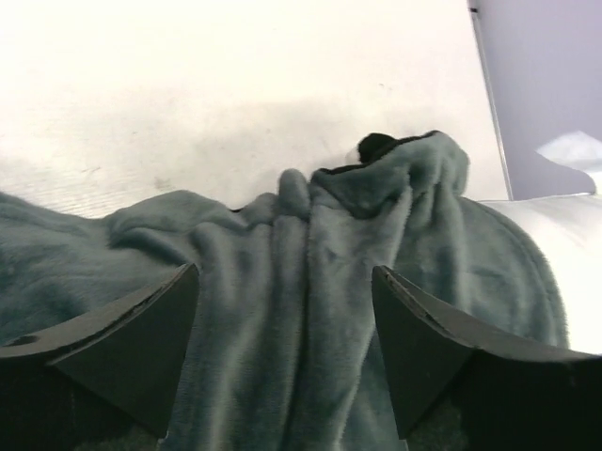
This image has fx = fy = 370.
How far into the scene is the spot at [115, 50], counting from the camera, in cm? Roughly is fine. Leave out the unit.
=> 36
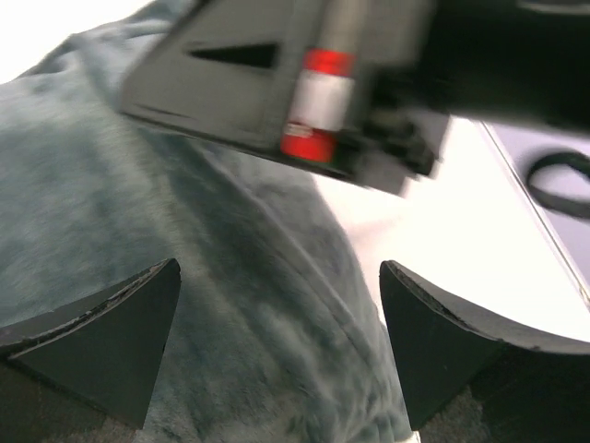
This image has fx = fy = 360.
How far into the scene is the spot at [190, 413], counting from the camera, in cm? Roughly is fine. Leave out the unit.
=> 18
